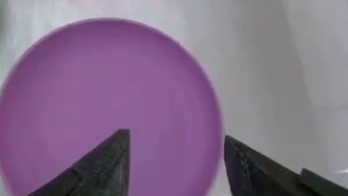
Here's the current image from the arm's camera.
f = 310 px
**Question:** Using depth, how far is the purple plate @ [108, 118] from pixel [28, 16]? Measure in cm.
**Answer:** approx 11.9 cm

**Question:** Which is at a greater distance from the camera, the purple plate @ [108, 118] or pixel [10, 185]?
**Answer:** The purple plate @ [108, 118] is further.

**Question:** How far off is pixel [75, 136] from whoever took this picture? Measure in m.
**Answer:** Its depth is about 0.262 m.

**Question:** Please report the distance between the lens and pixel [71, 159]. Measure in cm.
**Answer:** Roughly 25.6 cm.

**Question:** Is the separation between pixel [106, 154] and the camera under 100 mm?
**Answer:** yep

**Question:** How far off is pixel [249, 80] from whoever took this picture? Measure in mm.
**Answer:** The camera is 341 mm from pixel [249, 80].

